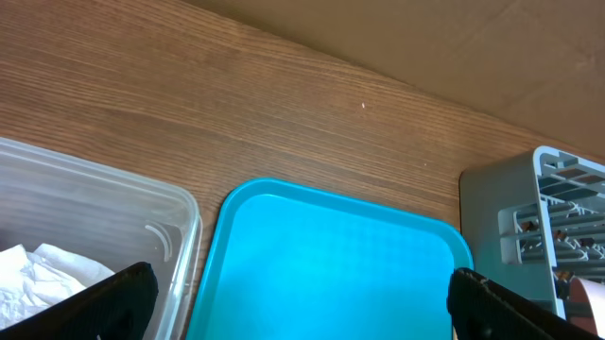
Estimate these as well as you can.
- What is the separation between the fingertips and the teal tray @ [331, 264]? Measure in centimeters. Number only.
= 24.8
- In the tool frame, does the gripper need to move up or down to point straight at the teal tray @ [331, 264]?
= down
